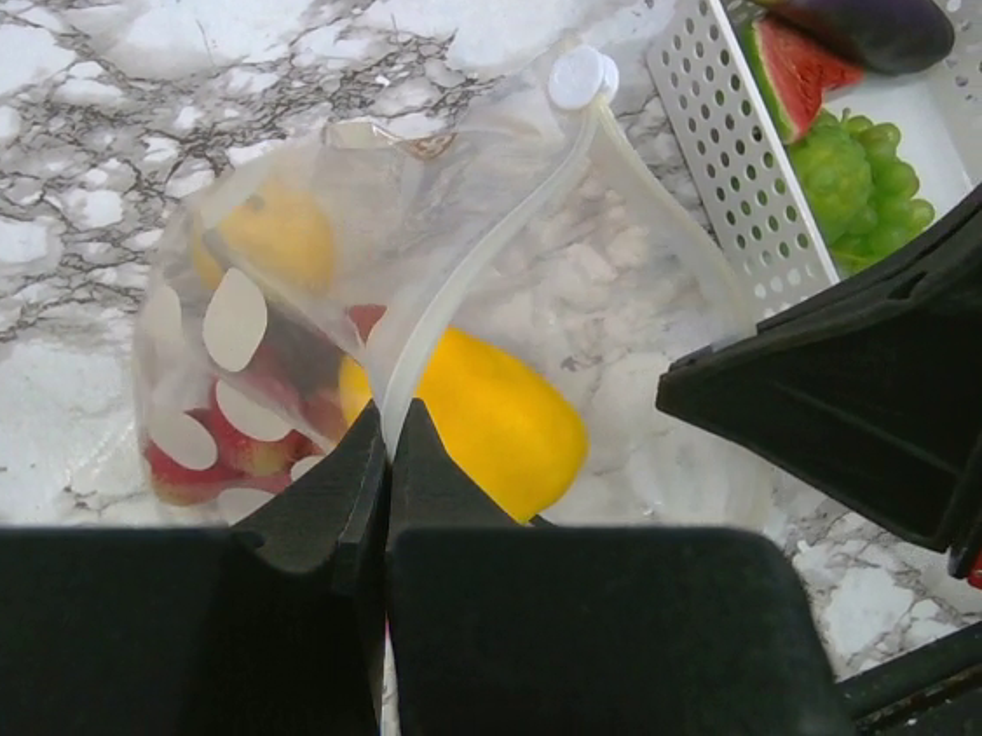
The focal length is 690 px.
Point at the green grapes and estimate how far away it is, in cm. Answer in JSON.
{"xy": [850, 187], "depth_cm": 34.6}
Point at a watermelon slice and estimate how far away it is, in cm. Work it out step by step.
Location: (791, 74)
Endpoints: (746, 27), (822, 105)
Size in pixels = √((822 - 746)² + (105 - 27)²) = 109 px
Physical size ≈ 6.1 cm
Distance from the camera = focal length × physical size / size in pixels = 690 × 6.1 / 109 = 38.6 cm
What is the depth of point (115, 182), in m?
0.365
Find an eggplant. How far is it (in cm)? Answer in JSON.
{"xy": [850, 6], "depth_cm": 36.6}
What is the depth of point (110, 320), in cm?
35.1
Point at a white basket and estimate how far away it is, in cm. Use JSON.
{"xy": [703, 91], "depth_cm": 37.6}
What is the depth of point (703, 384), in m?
0.202
